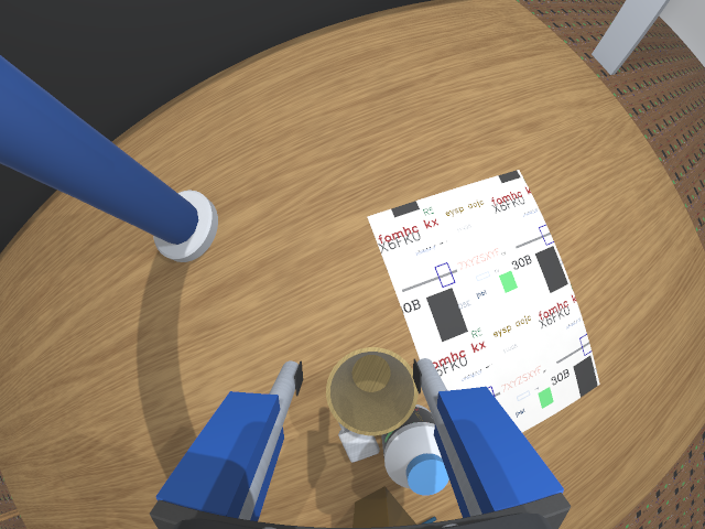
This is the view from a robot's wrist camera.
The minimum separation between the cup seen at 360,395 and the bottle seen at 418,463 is 1.5cm.
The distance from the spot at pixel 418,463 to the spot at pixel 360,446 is 11.3cm.
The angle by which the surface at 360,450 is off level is 0 degrees.
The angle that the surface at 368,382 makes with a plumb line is 90 degrees.
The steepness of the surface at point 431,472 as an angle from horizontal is 0 degrees.
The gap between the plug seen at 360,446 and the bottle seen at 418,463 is 0.7cm.
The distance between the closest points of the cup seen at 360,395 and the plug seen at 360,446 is 1.6cm.
